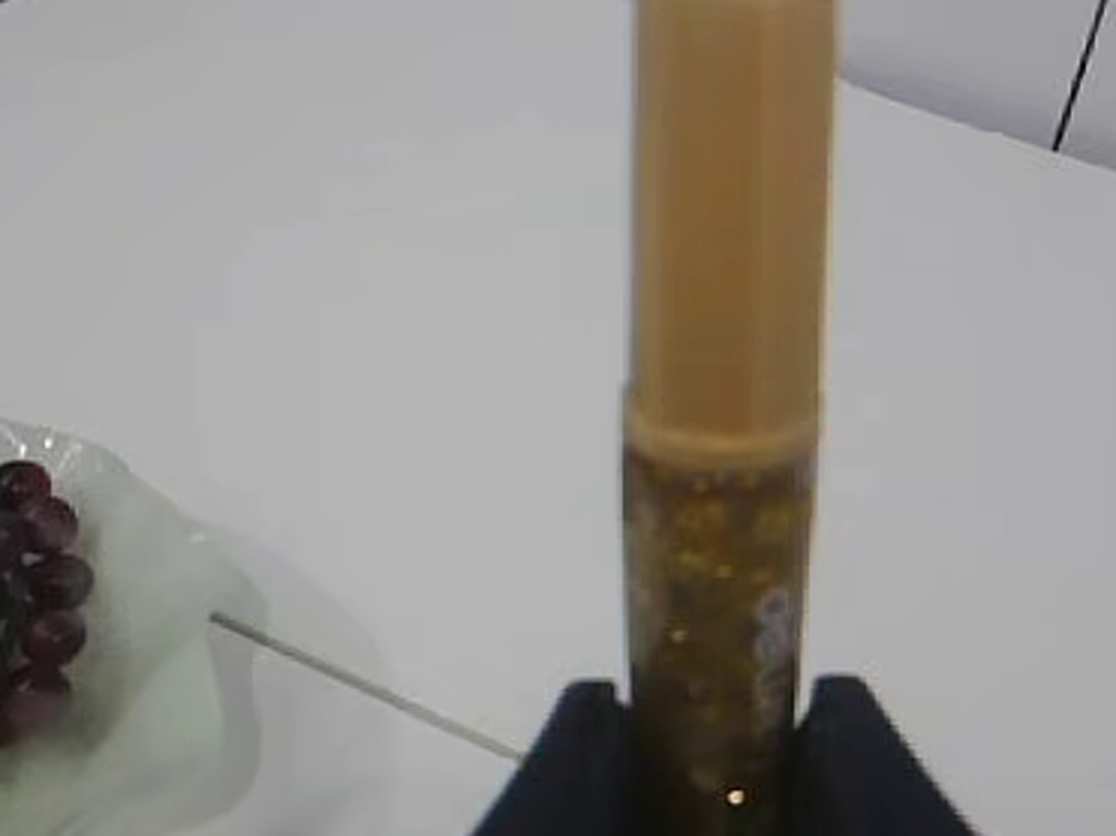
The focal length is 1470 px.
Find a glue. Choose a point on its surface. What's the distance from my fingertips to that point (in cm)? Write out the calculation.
Where the fingertips would meet: at (707, 724), depth ≈ 12.1 cm
Glue: at (726, 473), depth ≈ 10.0 cm
Forward = object depth − fingertip depth = 10.0 − 12.1 = -2.1 cm
Right of the fingertips ≈ 0.2 cm
Down from the fingertips ≈ -2.1 cm
Distance = √(forward² + right² + down²) = √((-2.1)² + 0.2² + (-2.1)²) = 3.0 cm
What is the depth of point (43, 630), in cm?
44.5
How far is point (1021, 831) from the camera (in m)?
0.481
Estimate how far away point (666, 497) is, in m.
0.101
